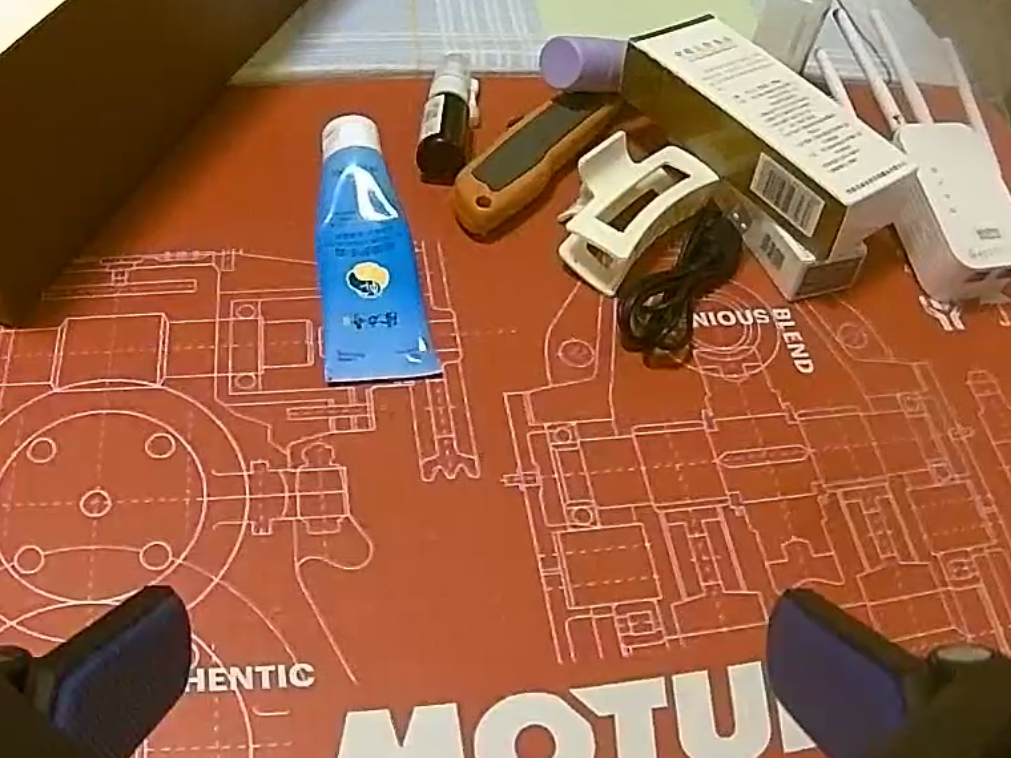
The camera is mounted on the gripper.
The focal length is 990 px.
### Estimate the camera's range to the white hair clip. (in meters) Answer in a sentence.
Along the camera's viewing axis, the white hair clip is 0.450 meters out.

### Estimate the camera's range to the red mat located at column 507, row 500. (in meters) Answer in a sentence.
Along the camera's viewing axis, the red mat is 0.362 meters out.

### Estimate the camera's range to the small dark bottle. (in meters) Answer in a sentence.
Along the camera's viewing axis, the small dark bottle is 0.466 meters out.

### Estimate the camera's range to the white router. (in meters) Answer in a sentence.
Along the camera's viewing axis, the white router is 0.442 meters out.

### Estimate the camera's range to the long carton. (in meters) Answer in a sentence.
Along the camera's viewing axis, the long carton is 0.427 meters out.

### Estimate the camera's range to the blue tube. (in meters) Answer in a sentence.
Along the camera's viewing axis, the blue tube is 0.424 meters out.

